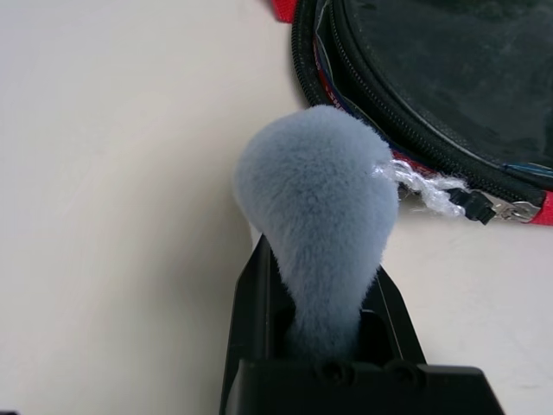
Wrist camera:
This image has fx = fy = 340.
- Where along the depth axis is the spot at (133,200), counting from the camera?
- 14.7cm from the camera.
- For this image, determine the depth of the spot at (104,244).
- Its depth is about 14.2cm.
- How far does the spot at (87,296) sit from the spot at (133,200)?
- approx 4.3cm
- Work out how far the spot at (174,210) is from the camera's viewpoint.
- About 14.5cm from the camera.
